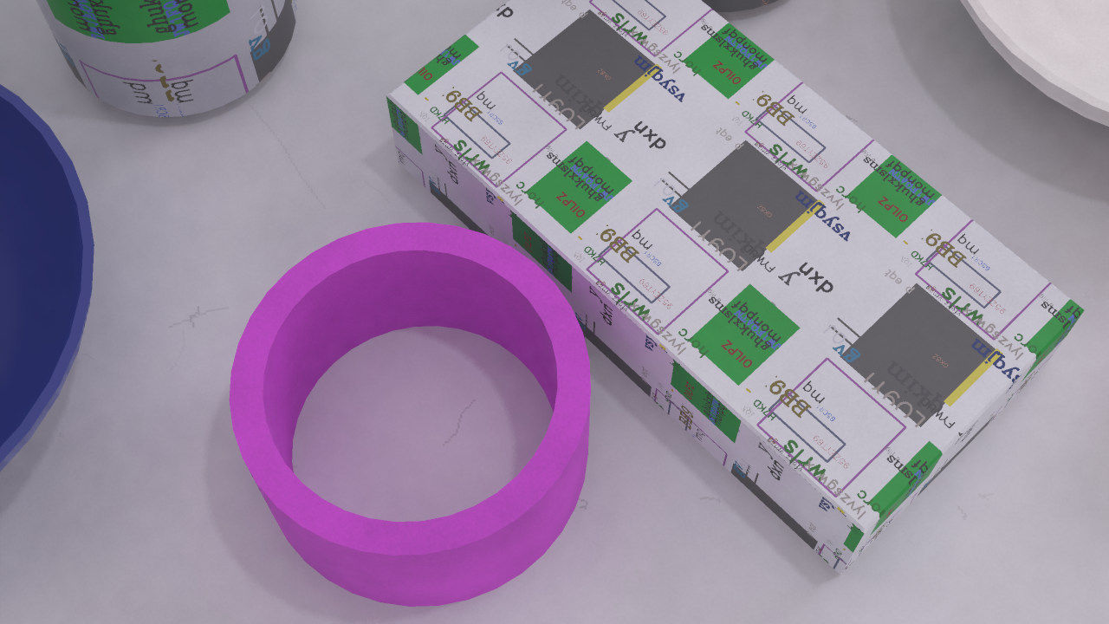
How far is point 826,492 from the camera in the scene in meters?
0.396

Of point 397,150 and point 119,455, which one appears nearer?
point 119,455

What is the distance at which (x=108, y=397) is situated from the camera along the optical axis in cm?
45.1

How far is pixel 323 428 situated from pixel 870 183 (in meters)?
0.170

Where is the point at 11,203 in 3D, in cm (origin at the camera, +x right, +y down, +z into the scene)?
(-16.0, -3.2, 45.9)

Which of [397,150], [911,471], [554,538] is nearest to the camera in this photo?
[911,471]

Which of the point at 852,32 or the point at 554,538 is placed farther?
the point at 852,32

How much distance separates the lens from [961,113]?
49.1cm

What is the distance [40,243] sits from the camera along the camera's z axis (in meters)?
0.452

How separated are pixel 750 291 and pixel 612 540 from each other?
0.079m

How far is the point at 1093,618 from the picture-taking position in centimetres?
42.1

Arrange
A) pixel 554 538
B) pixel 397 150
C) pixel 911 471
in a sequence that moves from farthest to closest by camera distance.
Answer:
pixel 397 150 → pixel 554 538 → pixel 911 471

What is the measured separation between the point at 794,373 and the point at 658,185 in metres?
0.067

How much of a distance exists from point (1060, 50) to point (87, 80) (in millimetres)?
307

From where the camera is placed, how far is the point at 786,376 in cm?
41.0

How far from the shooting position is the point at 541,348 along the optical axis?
42.6 cm

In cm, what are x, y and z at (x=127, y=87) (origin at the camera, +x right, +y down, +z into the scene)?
(-13.0, -6.8, 47.2)

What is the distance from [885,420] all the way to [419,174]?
16.2 centimetres

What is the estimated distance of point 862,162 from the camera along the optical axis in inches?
17.26

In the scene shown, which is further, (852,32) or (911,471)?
(852,32)

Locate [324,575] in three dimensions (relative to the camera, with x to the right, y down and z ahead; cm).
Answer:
(-6.3, 7.2, 42.3)

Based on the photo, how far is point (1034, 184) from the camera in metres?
0.480

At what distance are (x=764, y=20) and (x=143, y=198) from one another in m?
0.206
